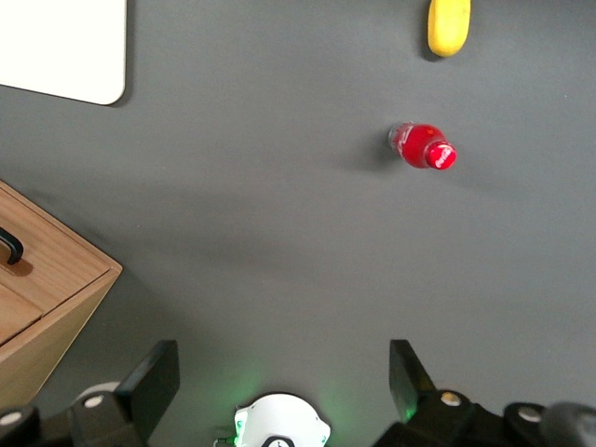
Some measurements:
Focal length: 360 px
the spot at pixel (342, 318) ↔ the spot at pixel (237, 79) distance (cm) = 42.0
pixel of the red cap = (440, 155)
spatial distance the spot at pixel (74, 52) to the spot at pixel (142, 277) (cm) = 35.7
